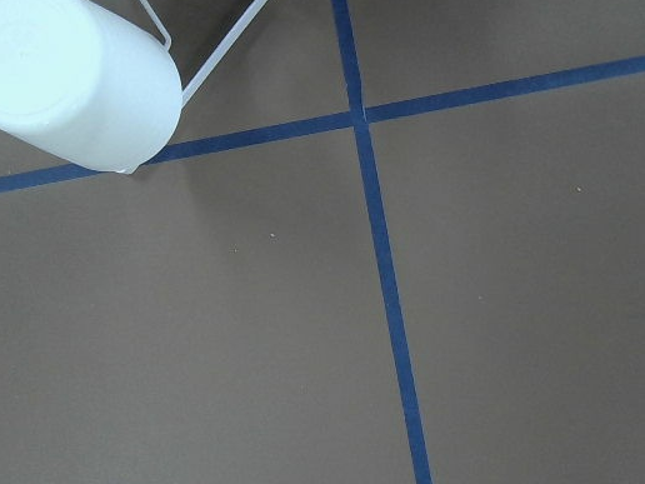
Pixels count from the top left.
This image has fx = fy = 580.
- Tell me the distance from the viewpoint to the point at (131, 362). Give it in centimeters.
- 37.8 centimeters.
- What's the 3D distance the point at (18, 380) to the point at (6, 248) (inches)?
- 3.5 inches.
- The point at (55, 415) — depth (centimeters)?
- 38.1 centimeters.
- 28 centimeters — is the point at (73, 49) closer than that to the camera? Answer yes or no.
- Yes.
